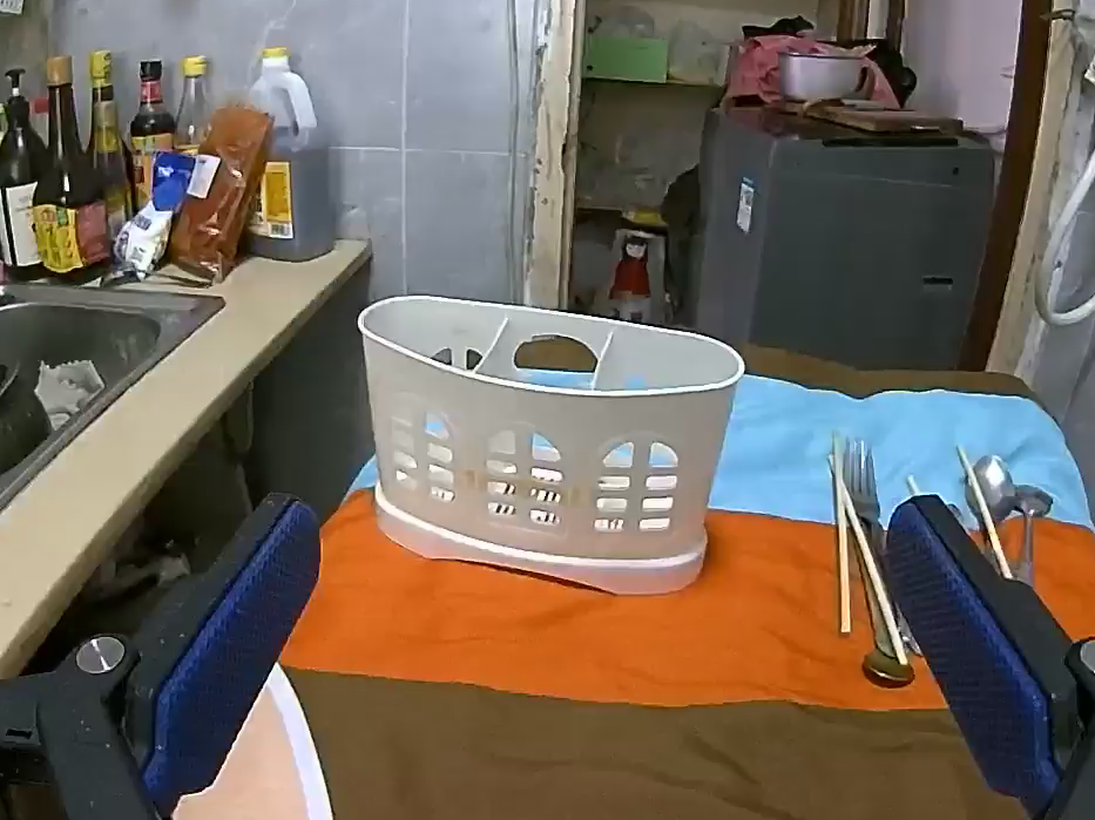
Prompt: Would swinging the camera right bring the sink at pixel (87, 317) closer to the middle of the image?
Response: no

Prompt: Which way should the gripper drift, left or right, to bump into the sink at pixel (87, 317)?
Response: left

